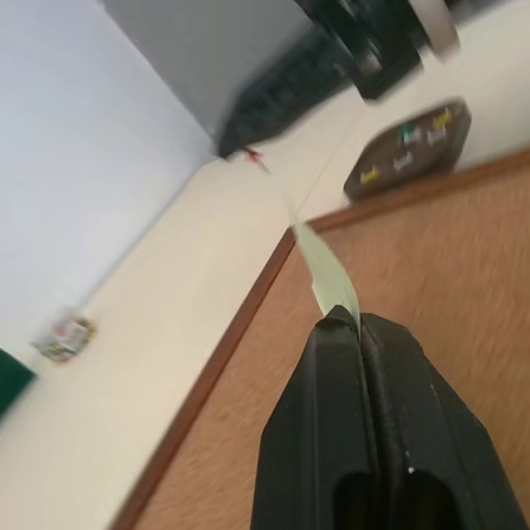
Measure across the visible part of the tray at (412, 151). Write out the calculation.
True size ≈ 9.5 cm
Edges: (344, 184), (469, 124)
Apparent size = √((469 - 344)² + (184 - 124)²) = 139 px
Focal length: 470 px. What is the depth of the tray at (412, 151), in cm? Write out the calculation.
Distance = focal length · true size / apparent size = 470 · 9.5 / 139 = 32.1 cm
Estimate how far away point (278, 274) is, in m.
0.312
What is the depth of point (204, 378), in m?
0.271
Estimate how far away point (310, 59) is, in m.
0.186
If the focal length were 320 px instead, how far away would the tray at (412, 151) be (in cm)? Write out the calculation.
Distance = focal length · true size / apparent size = 320 · 9.5 / 139 = 21.9 cm
